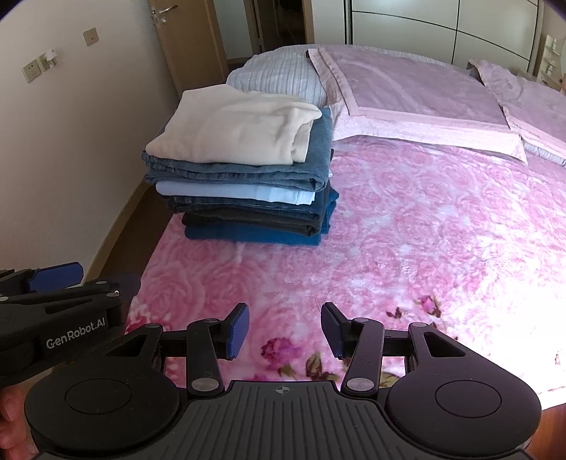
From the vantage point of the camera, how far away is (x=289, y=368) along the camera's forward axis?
1.249 ft

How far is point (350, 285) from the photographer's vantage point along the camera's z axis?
45.4 centimetres

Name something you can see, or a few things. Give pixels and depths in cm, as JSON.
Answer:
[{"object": "cream garment", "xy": [237, 131], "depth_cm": 36.0}]

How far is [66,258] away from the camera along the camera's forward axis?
1070 millimetres

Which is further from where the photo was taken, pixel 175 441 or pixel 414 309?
pixel 414 309

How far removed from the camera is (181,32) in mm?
1351

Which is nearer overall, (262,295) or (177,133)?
(177,133)

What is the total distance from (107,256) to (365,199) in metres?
1.440

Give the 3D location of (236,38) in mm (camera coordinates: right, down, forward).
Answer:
(-464, -2569, 2543)

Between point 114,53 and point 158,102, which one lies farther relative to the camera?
point 158,102

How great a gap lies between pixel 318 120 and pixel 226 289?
13.85 inches

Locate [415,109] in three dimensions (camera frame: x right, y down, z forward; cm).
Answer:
(40.5, -38.6, 60.7)

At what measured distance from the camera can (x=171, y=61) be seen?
1384mm

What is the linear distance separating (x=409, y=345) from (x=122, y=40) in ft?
5.875

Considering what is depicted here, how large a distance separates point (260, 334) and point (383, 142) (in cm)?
62.3

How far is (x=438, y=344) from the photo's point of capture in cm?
7.2

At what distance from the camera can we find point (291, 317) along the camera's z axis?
1.414ft

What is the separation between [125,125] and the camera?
1287mm
